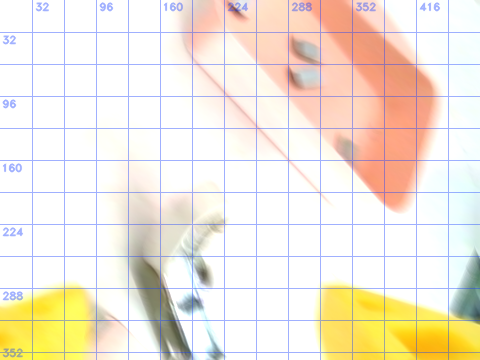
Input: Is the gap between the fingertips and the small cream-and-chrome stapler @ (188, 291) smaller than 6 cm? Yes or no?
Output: no
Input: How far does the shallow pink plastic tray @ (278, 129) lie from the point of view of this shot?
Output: 24.6 cm
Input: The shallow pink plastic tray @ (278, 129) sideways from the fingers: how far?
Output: right by 4.7 cm
